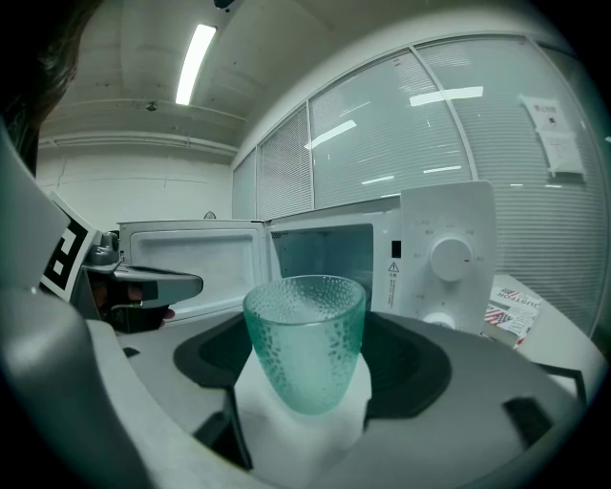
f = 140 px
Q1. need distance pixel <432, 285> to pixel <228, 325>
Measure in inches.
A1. about 6.8 inches

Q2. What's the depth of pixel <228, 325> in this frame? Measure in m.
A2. about 0.065 meters

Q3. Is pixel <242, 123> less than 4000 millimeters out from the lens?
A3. yes

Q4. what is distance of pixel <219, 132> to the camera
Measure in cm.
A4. about 228.7 centimeters

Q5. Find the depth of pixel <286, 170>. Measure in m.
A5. about 1.433 meters

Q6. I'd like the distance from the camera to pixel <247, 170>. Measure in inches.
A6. about 83.6 inches

